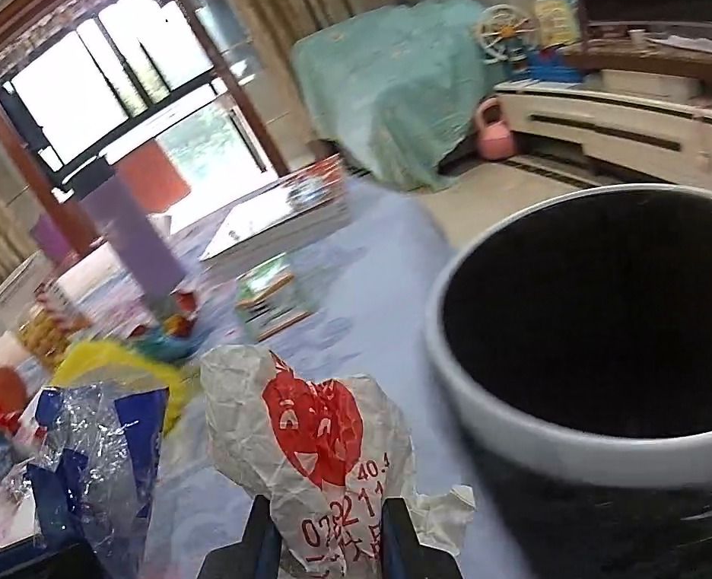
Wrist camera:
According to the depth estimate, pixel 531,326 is 28cm from the camera.
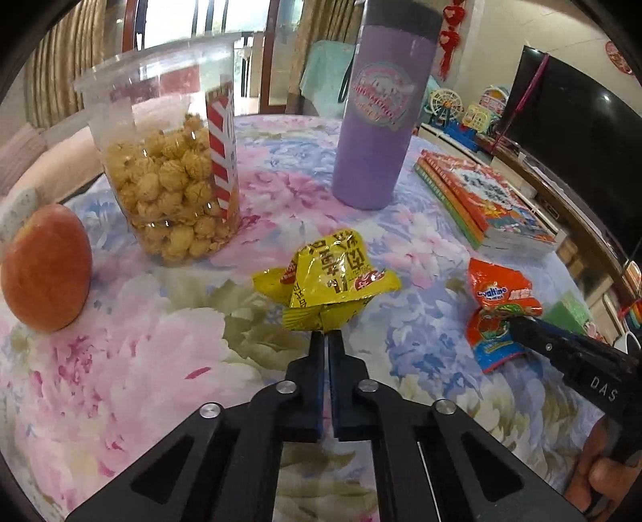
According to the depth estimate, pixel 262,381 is 13cm from the camera.
